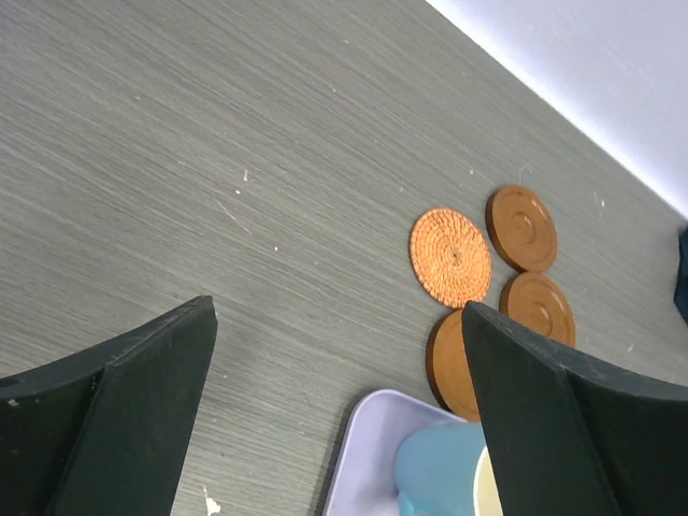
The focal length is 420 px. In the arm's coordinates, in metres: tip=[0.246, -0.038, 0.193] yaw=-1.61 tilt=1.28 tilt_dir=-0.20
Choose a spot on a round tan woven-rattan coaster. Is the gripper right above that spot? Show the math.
Round tan woven-rattan coaster: at (449, 252)
Where the gripper would land: (218, 360)
Offset right in the picture ≈ 0.215 m
Offset up in the picture ≈ 0.123 m
Picture right, in the arm's axes = (cos(yaw), sin(yaw)) = (cos(-1.61), sin(-1.61)) = (-0.039, -0.999)
Picture up, in the arm's axes = (-sin(yaw), cos(yaw)) = (0.999, -0.039)
Move = offset right * picture right + offset up * picture up = 0.215 * (-0.039, -0.999) + 0.123 * (0.999, -0.039) = (0.114, -0.220) m
Target = tip + move = (0.246, -0.038) + (0.114, -0.220) = (0.360, -0.258) m
Length of the move = sqrt(0.114^2 + (-0.220)^2) = 0.248 m
Lined up (within 0.02 m)? 0.248 >= 0.02, so no
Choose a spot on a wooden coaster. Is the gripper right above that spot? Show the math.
Wooden coaster: at (533, 301)
Where the gripper would land: (218, 360)
Offset right in the picture ≈ 0.330 m
Offset up in the picture ≈ 0.085 m
Picture right, in the arm's axes = (cos(yaw), sin(yaw)) = (cos(-1.61), sin(-1.61)) = (-0.039, -0.999)
Picture up, in the arm's axes = (-sin(yaw), cos(yaw)) = (0.999, -0.039)
Move = offset right * picture right + offset up * picture up = 0.330 * (-0.039, -0.999) + 0.085 * (0.999, -0.039) = (0.072, -0.333) m
Target = tip + move = (0.246, -0.038) + (0.072, -0.333) = (0.318, -0.371) m
Length of the move = sqrt(0.072^2 + (-0.333)^2) = 0.341 m
Lined up (within 0.02 m)? 0.341 >= 0.02, so no
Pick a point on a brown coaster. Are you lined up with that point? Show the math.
Brown coaster: at (521, 230)
Where the gripper would land: (218, 360)
Offset right in the picture ≈ 0.328 m
Offset up in the picture ≈ 0.171 m
Picture right, in the arm's axes = (cos(yaw), sin(yaw)) = (cos(-1.61), sin(-1.61)) = (-0.039, -0.999)
Picture up, in the arm's axes = (-sin(yaw), cos(yaw)) = (0.999, -0.039)
Move = offset right * picture right + offset up * picture up = 0.328 * (-0.039, -0.999) + 0.171 * (0.999, -0.039) = (0.158, -0.334) m
Target = tip + move = (0.246, -0.038) + (0.158, -0.334) = (0.404, -0.372) m
Length of the move = sqrt(0.158^2 + (-0.334)^2) = 0.369 m
Lined up (within 0.02 m)? 0.369 >= 0.02, so no
